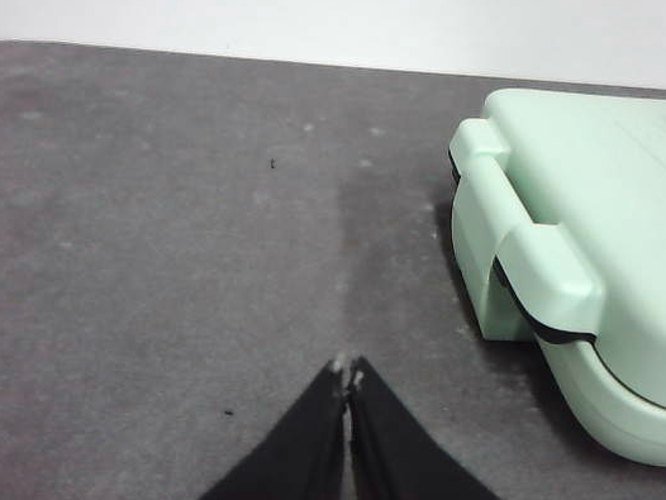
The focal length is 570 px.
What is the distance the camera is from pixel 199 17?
64.5 centimetres

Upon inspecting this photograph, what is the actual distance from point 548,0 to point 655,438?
0.59 metres

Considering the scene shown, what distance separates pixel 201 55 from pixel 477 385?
1.761 feet

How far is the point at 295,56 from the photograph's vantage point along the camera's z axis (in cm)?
67.3

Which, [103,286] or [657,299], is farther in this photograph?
[103,286]

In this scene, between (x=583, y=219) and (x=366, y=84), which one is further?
(x=366, y=84)

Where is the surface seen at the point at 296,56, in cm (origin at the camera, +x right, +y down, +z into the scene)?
(-4.2, -22.8, 67.3)

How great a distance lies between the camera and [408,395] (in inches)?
10.60

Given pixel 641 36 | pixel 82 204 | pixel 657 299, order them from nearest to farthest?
pixel 657 299 < pixel 82 204 < pixel 641 36

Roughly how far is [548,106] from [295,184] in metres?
0.18

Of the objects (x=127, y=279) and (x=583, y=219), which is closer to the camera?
(x=583, y=219)

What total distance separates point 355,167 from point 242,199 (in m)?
0.10

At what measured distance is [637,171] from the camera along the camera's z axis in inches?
11.26

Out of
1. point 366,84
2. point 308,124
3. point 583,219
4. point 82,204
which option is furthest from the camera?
point 366,84

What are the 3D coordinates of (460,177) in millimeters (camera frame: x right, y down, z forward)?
(75, -43, 338)

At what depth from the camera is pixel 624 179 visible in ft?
0.91

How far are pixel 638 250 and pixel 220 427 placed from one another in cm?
18.6

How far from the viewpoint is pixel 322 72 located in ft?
2.14

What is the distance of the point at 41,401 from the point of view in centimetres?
25.2

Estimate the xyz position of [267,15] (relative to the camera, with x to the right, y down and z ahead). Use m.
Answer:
(-0.073, -0.265, 0.648)

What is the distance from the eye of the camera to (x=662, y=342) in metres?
0.19

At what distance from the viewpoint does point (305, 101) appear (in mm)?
570

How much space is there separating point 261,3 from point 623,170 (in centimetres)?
48.1
